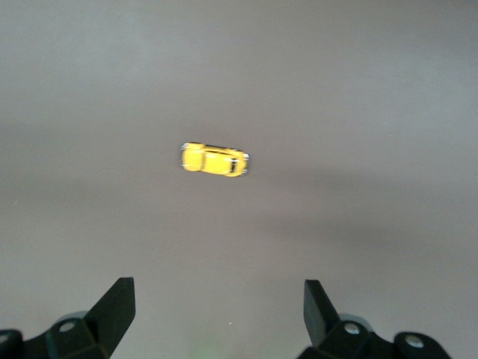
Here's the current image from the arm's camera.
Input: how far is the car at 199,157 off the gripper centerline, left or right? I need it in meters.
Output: 0.054 meters left, approximately.
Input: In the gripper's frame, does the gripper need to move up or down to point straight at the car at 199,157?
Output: It's up in the gripper's frame.
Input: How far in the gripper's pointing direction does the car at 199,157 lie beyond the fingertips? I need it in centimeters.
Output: 32.2 centimeters more.
